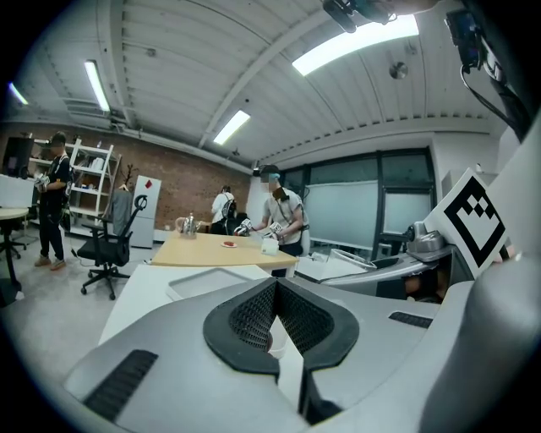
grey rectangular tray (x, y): (215, 280)
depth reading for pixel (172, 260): 0.5 m
